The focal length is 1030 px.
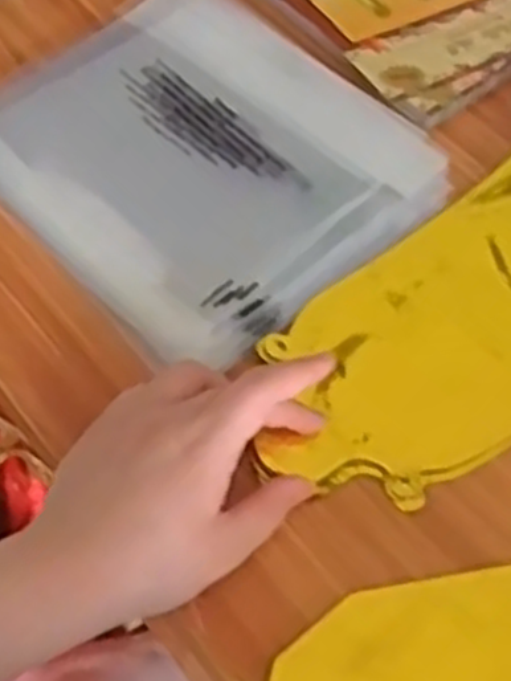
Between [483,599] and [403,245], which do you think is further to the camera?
[403,245]

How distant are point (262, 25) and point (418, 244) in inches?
6.96

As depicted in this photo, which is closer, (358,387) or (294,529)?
(294,529)

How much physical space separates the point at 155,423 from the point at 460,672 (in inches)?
6.71

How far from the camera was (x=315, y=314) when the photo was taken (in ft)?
1.806

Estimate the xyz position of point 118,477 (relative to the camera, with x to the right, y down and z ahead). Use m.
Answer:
(-0.059, 0.059, 0.447)

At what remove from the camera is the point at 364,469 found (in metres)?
0.506

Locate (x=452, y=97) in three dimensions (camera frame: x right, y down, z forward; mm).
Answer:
(120, -149, 642)

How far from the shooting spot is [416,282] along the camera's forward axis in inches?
22.48

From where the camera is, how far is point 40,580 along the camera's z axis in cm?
43.3

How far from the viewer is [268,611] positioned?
458 mm

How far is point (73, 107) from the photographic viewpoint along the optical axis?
59.8 cm

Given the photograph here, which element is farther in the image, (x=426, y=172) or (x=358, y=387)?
(x=426, y=172)

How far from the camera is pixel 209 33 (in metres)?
0.635

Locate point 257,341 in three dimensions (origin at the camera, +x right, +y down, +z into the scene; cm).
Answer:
(0.1, 0.0, 53.0)

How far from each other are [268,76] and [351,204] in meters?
0.100

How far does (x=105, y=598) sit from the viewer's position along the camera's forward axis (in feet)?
1.438

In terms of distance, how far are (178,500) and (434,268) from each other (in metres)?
0.217

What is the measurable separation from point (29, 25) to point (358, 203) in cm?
23.8

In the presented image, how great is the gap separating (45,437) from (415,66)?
332 mm

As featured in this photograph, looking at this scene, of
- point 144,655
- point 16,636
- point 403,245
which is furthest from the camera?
point 144,655

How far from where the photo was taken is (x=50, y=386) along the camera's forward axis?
0.507 meters

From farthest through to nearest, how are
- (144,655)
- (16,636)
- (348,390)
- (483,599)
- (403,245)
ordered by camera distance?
(144,655) → (403,245) → (348,390) → (483,599) → (16,636)
